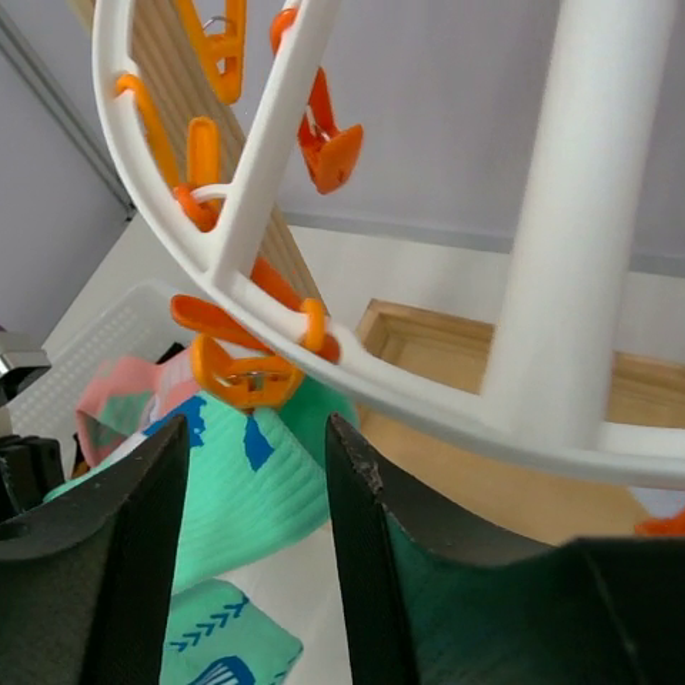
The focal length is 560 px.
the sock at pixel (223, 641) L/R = left
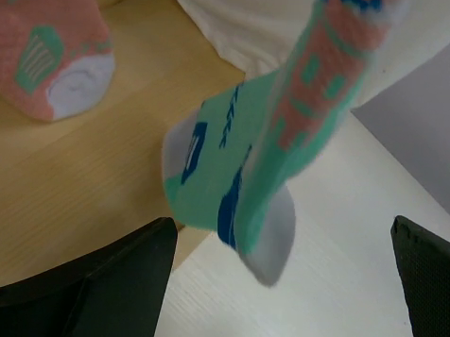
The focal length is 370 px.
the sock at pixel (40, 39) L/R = left
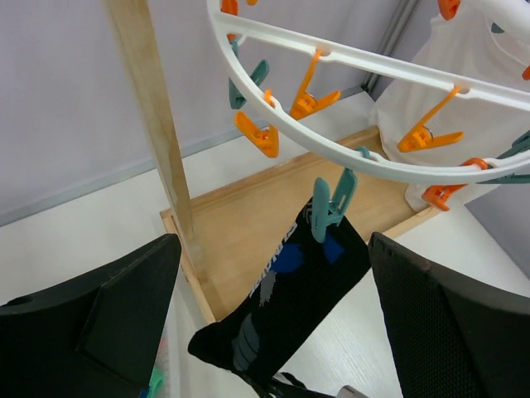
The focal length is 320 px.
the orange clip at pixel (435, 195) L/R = right
